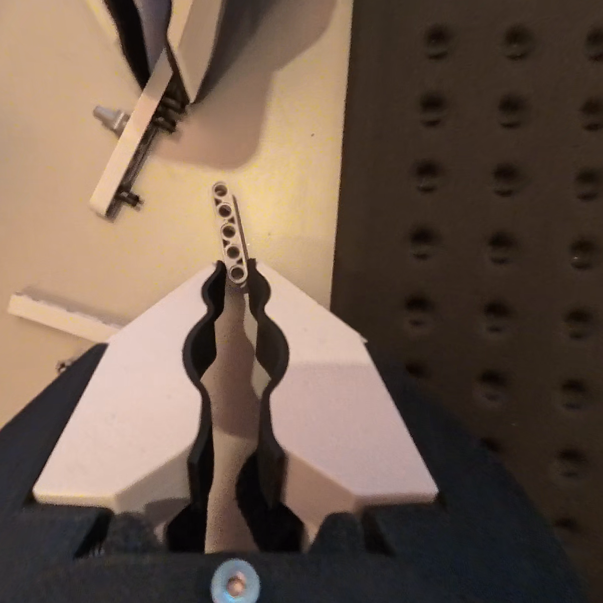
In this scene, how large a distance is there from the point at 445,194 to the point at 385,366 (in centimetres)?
7.4

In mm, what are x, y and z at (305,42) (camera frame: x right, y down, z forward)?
(-1, -100, 160)

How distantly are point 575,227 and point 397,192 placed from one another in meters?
0.054

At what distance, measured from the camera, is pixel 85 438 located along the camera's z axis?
0.217ft

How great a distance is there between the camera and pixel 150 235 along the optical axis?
15.7cm

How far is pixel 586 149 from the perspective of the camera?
141mm

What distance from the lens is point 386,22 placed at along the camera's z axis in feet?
0.471

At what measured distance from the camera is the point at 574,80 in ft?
0.465

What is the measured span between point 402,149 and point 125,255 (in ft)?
0.360

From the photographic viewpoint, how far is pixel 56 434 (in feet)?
0.216

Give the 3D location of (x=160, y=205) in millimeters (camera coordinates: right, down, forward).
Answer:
(-59, -39, 157)

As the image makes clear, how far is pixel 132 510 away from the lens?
59 mm

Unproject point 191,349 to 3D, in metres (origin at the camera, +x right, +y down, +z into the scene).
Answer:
(-0.027, 0.011, 0.091)

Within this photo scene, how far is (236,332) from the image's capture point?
15.7 centimetres

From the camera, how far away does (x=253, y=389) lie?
0.156 metres
